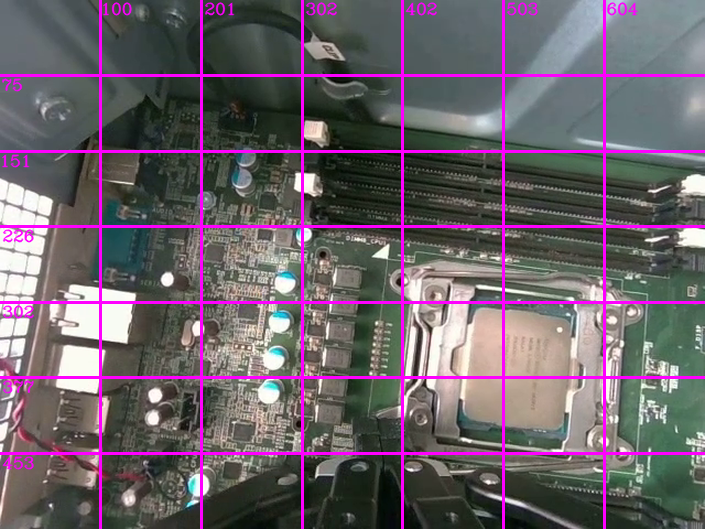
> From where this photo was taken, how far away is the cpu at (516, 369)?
6.6 inches.
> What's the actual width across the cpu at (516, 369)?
1.7 inches.
